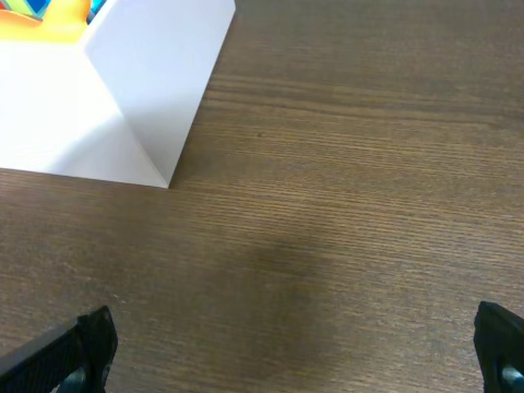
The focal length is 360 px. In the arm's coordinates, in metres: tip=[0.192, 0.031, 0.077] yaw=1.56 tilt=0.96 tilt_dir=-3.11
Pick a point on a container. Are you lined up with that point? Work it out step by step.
Container: pixel (48, 109)
Spot straight below the gripper: (295, 360)
Offset right in the image ≈ -0.119 m
Offset up in the image ≈ 0.106 m
Image right, in the arm's axes = (cos(yaw), sin(yaw)) = (cos(1.56), sin(1.56)) = (0.011, 1.000)
Image up, in the arm's axes = (-sin(yaw), cos(yaw)) = (-1.000, 0.011)
Move = offset right × image right + offset up × image up = -0.119 × (0.011, 1.000) + 0.106 × (-1.000, 0.011) = (-0.107, -0.118) m
Goal = tip + move = (0.192, 0.031) + (-0.107, -0.118) = (0.085, -0.087) m
Length of the move = √((-0.107)² + (-0.118)²) = 0.159 m
Lined up (within 0.02 m)? 0.159 ≥ 0.02, so no
